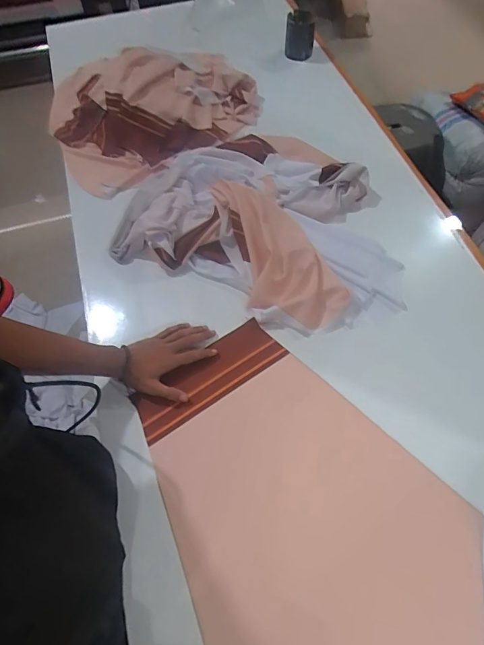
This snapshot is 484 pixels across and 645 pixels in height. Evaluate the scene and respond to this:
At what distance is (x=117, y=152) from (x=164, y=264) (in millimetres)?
359

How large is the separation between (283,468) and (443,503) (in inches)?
9.41

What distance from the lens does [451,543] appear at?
0.570 meters

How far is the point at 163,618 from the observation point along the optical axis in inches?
21.05

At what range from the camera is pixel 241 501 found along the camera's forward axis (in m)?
0.613

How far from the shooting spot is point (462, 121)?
4.767 ft

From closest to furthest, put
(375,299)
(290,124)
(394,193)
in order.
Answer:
1. (375,299)
2. (394,193)
3. (290,124)

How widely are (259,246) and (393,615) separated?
622mm

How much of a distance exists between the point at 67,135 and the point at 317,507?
103.4 centimetres

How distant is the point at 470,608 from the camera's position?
53.9 centimetres

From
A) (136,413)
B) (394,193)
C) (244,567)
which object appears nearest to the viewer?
(244,567)

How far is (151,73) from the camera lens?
3.262ft

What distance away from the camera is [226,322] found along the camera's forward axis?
0.751 metres

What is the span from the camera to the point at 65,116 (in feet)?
3.395

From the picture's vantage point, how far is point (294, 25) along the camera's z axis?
1100 millimetres

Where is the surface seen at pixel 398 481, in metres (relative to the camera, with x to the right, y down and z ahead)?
(0.237, 0.243, 0.602)

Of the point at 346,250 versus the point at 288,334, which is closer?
the point at 288,334

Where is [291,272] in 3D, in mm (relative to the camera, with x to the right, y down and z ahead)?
(94, -95, 750)

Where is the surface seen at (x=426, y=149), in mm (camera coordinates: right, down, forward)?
(686, -646, 1473)

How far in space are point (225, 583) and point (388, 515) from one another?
259 mm

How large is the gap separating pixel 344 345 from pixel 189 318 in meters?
0.300

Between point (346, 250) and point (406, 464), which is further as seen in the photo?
point (346, 250)

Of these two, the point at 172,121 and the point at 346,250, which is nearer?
the point at 346,250
